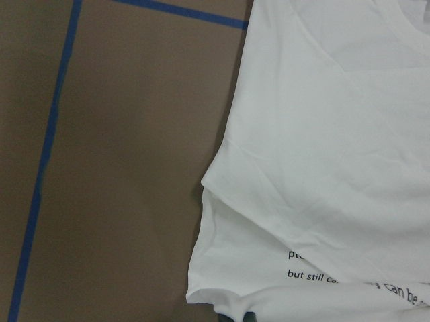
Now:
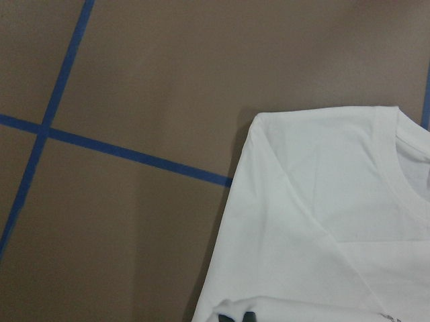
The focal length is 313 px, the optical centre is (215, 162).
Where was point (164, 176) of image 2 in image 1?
[188, 21]
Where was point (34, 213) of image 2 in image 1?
[81, 59]
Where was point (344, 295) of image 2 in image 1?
[352, 114]
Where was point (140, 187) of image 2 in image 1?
[168, 32]
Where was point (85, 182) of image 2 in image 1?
[121, 31]
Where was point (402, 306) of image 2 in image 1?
[404, 122]
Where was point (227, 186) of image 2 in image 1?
[244, 29]
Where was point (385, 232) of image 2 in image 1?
[387, 61]
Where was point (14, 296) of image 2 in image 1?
[73, 127]
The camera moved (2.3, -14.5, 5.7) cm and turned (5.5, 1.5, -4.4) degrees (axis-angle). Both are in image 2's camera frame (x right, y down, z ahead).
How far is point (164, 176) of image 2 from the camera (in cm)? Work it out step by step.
Same point in image 1: (188, 21)
Lens distortion: small
With the camera's turn undone = (188, 21) rotated by (-5.5, -1.5, 4.4) degrees = (190, 54)
Parallax in y = 54 - 176 = -122 px
Pixels from centre = 54 - 162 = -108 px
Depth = (focal length * move down - pixels from centre * move ahead) / parallax = (313 * (-14.5) - (-108) * 5.7) / (-122) = (-4538.5 - (-615.6)) / (-122) = -3922.9 / (-122) = 32.2 cm
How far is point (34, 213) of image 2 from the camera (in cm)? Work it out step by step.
Same point in image 1: (81, 59)
Lens distortion: small
With the camera's turn undone = (81, 59) rotated by (-5.5, -1.5, 4.4) degrees = (82, 80)
Parallax in y = 80 - 213 = -133 px
Pixels from centre = 80 - 162 = -82 px
Depth = (focal length * move down - pixels from centre * move ahead) / parallax = (313 * (-14.5) - (-82) * 5.7) / (-133) = (-4538.5 - (-467.4)) / (-133) = -4071.1 / (-133) = 30.6 cm
